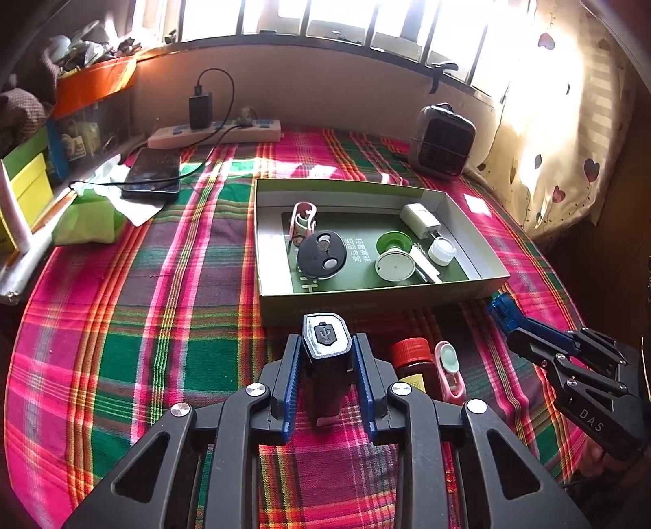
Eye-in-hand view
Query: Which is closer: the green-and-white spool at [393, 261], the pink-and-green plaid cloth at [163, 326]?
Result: pink-and-green plaid cloth
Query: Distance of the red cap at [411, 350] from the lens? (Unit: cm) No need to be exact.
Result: 15
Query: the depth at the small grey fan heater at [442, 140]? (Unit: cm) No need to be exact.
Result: 36
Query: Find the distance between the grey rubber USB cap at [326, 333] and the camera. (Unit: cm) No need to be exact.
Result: 11
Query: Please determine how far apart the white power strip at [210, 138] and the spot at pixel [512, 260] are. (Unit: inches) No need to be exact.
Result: 21
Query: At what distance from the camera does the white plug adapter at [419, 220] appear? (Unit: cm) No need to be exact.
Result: 26
